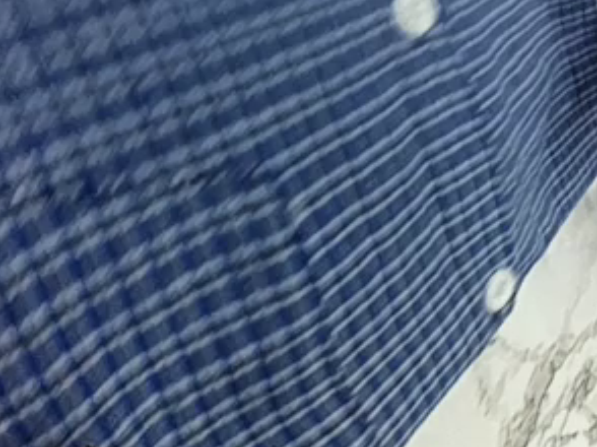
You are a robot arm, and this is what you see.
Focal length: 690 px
**Question:** Distance of the shirt seen at (130, 7) from the lens?
**Answer:** Maybe 4.9 in.

**Question:** Are the camera and the surface at (197, 376) separated by more than 3.1 in?
**Answer:** Yep.

**Question:** What's the distance to the surface at (80, 141) from the camera position?
**Answer:** I'd estimate 4.7 in.

**Question:** So how far away from us is the surface at (208, 346) in this picture?
**Answer:** Maybe 5.5 in.

**Question:** If you measured from the camera, would the surface at (74, 157) or the surface at (490, 350) be closer?
**Answer:** The surface at (74, 157) is nearer.

